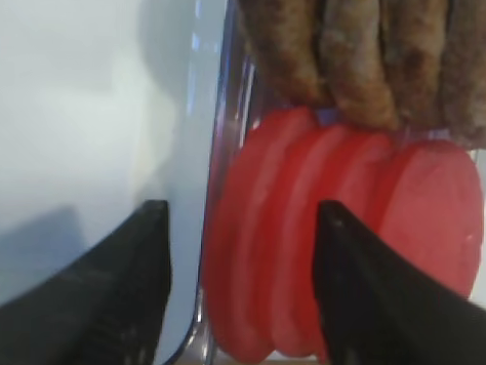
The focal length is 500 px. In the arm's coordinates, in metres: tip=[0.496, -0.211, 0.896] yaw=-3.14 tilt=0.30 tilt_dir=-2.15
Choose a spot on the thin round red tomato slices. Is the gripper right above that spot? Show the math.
Thin round red tomato slices: at (436, 212)
Where the gripper would land: (236, 223)
Error right in the image ≈ 0.083 m
Error up in the image ≈ -0.012 m (measured in the arm's xy plane; from this camera angle, the point appears above the landing spot)
Image right, in the arm's axes = (cos(yaw), sin(yaw)) = (cos(-3.14), sin(-3.14)) = (-1.000, -0.002)
Image up, in the arm's axes = (-sin(yaw), cos(yaw)) = (0.002, -1.000)
Move = error right × image right + error up × image up = 0.083 × (-1.000, -0.002) + (-0.012) × (0.002, -1.000) = (-0.083, 0.012) m
Goal = tip + move = (0.496, -0.211) + (-0.083, 0.012) = (0.413, -0.199) m
Length of the move = √((-0.083)² + 0.012²) = 0.084 m
Lined up (within 0.02 m)? 0.084 ≥ 0.02, so no
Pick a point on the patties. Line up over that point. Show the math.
Patties: at (397, 7)
Where the gripper would land: (236, 223)
Error right in the image ≈ 0.042 m
Error up in the image ≈ 0.057 m
Image right, in the arm's axes = (cos(yaw), sin(yaw)) = (cos(-3.14), sin(-3.14)) = (-1.000, -0.002)
Image up, in the arm's axes = (-sin(yaw), cos(yaw)) = (0.002, -1.000)
Move = error right × image right + error up × image up = 0.042 × (-1.000, -0.002) + 0.057 × (0.002, -1.000) = (-0.042, -0.057) m
Goal = tip + move = (0.496, -0.211) + (-0.042, -0.057) = (0.454, -0.268) m
Length of the move = √((-0.042)² + (-0.057)²) = 0.071 m
Lined up before the move (within 0.02 m)? 0.071 ≥ 0.02, so no
